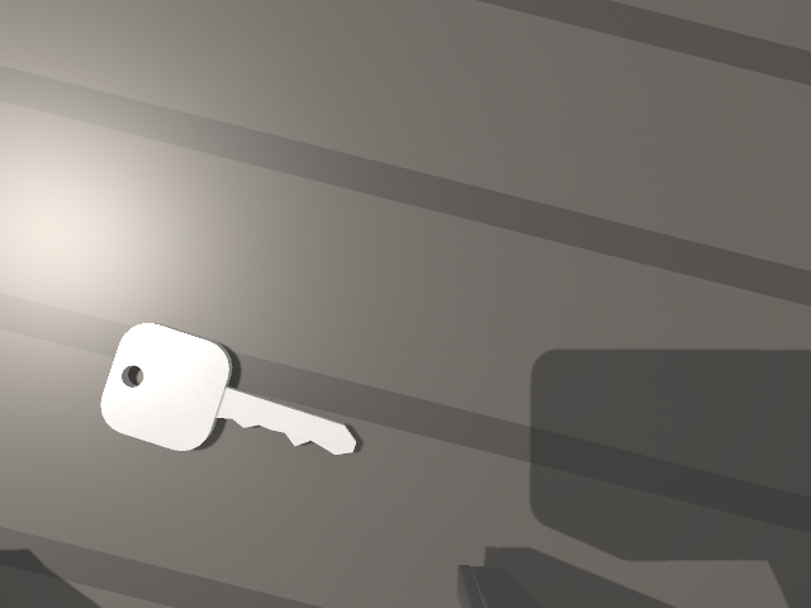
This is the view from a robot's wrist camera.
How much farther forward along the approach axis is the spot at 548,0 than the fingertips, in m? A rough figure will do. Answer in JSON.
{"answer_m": 0.04}
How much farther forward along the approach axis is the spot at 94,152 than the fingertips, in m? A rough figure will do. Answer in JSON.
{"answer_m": 0.03}
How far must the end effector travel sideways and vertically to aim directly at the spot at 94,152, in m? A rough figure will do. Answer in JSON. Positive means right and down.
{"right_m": -0.03, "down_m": -0.07}
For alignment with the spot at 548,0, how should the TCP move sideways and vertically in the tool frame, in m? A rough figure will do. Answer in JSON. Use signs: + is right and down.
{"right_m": 0.06, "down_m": -0.10}
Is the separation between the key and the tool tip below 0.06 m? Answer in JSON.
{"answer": true}
